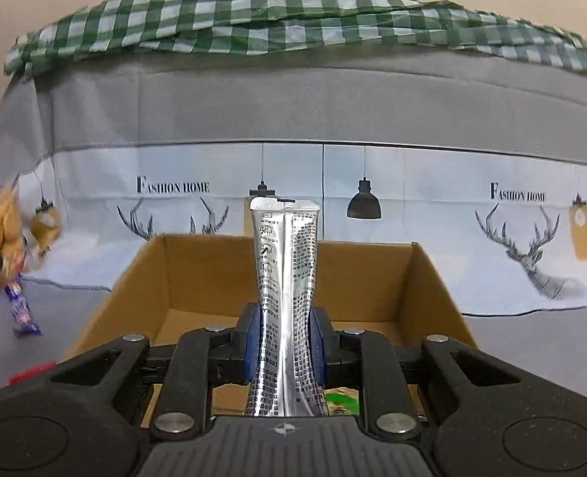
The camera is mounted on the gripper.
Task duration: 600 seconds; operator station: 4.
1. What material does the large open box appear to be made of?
Brown cardboard
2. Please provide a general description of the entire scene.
A black two-fingered gripper holds a tall, shiny silver packet upright in front of an open brown box. Behind the box is a grey and white cover printed with deer, hanging lamps and lettering. A green and white checked cloth lies across the top of the view.
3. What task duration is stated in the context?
The stated task duration is 600 seconds.
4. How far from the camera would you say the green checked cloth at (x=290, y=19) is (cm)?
55.8 cm.
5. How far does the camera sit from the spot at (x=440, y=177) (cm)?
61.6 cm.
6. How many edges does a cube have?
Twelve edges
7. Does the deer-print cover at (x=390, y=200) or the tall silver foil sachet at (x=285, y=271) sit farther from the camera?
The deer-print cover.
